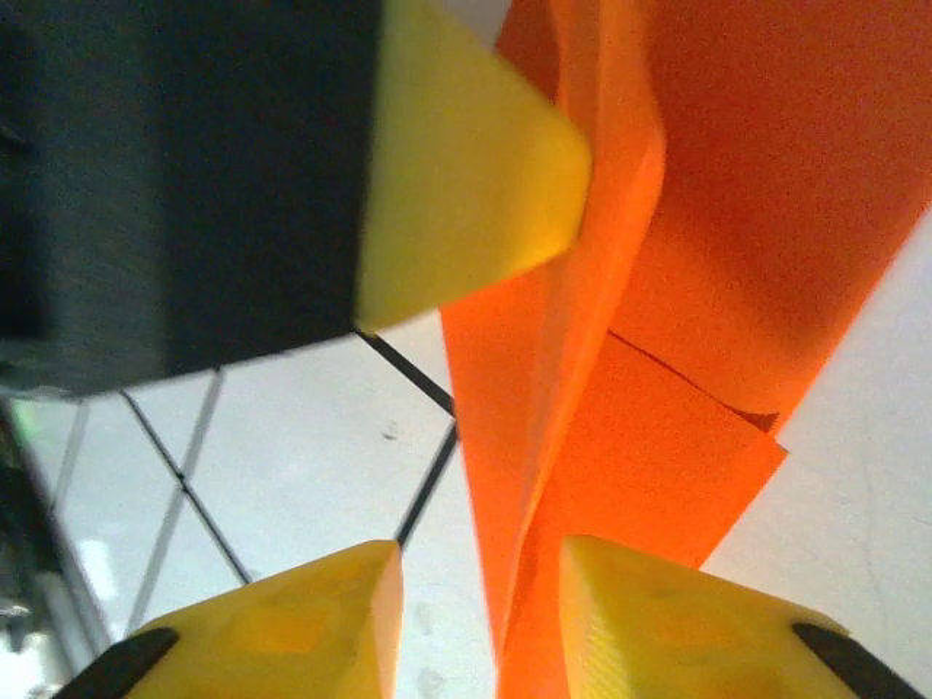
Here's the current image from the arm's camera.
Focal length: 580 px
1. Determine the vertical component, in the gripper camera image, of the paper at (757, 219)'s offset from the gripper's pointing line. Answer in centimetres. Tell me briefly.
4.9 cm up relative to the gripper axis.
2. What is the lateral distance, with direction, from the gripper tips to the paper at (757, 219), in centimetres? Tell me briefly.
From here, 4.9 cm right.
